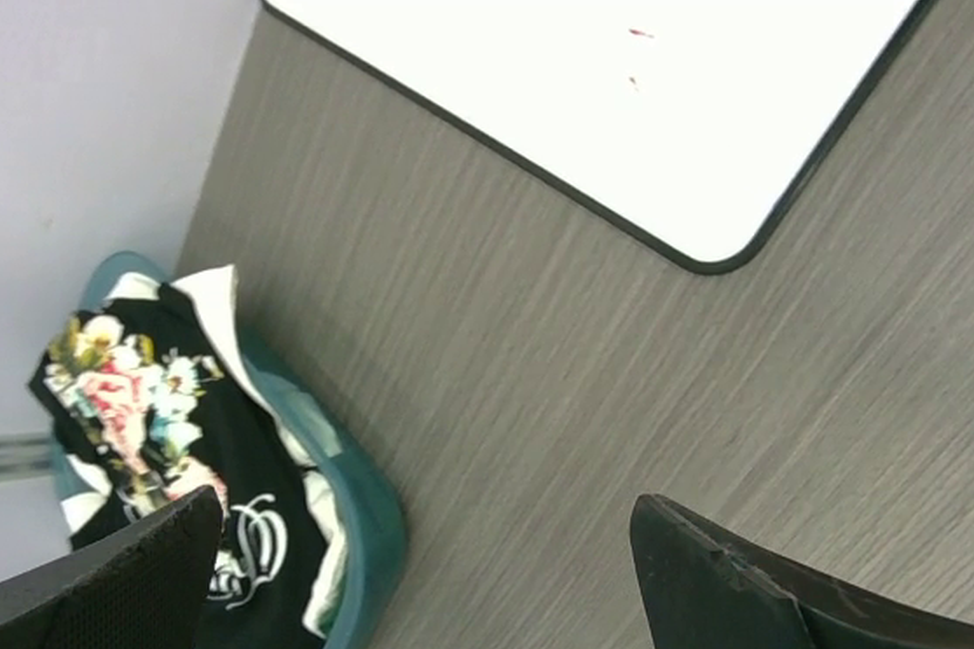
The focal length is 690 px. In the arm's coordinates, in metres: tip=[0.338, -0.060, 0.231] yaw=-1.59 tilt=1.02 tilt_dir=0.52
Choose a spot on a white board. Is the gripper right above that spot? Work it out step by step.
White board: at (678, 112)
Where the gripper would land: (736, 439)
Offset right in the picture ≈ -0.028 m
Offset up in the picture ≈ 0.153 m
Picture right, in the arm's axes = (cos(yaw), sin(yaw)) = (cos(-1.59), sin(-1.59)) = (-0.019, -1.000)
Picture up, in the arm's axes = (-sin(yaw), cos(yaw)) = (1.000, -0.019)
Move = offset right * picture right + offset up * picture up = -0.028 * (-0.019, -1.000) + 0.153 * (1.000, -0.019) = (0.154, 0.025) m
New position = tip + move = (0.338, -0.060) + (0.154, 0.025) = (0.492, -0.035) m
Length of the move = sqrt(0.154^2 + 0.025^2) = 0.156 m
Lined up (within 0.02 m)? 0.156 >= 0.02, so no
